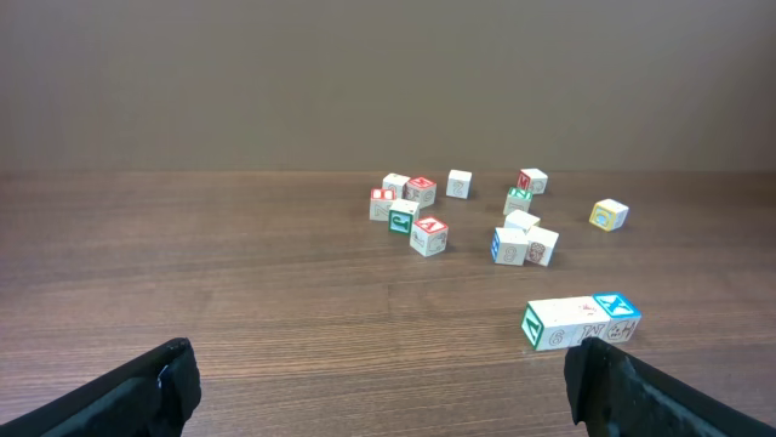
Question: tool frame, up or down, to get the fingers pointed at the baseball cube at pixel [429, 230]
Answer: down

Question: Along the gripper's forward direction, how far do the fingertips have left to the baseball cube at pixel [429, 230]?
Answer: about 30.4 centimetres

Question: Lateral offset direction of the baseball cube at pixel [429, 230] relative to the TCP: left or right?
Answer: right

